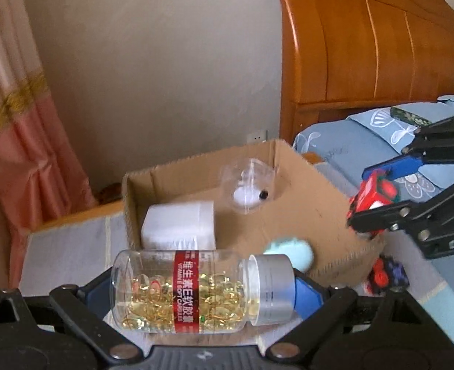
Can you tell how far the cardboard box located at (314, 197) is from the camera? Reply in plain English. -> That's 377 mm.
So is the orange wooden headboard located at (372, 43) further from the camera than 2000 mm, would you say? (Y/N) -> N
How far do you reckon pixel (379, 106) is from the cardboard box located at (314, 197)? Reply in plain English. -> About 766 mm, straight-line.
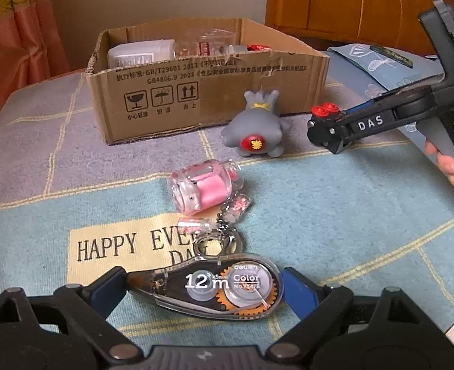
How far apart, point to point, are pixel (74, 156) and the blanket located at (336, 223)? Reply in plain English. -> Just about 247 mm.
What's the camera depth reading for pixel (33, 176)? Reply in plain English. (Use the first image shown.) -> 503 mm or so.
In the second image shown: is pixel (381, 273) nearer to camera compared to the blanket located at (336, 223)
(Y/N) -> Y
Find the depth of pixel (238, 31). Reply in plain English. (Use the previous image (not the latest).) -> The camera is 806 mm from pixel (238, 31).
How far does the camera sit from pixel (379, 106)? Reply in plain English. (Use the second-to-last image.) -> Close to 898 mm.
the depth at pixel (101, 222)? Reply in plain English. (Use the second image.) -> Estimated at 191 mm.
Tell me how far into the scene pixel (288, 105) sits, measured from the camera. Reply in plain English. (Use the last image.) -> 299 mm from the camera.
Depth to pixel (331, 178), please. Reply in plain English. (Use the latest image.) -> 242 mm, roughly.
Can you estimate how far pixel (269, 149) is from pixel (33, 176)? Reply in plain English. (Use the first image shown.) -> Somewhere around 505 mm.
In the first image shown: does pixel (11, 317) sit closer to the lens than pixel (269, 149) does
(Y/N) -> Y
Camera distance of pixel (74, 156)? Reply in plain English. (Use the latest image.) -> Approximately 240 mm.
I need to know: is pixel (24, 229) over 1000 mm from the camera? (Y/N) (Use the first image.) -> N
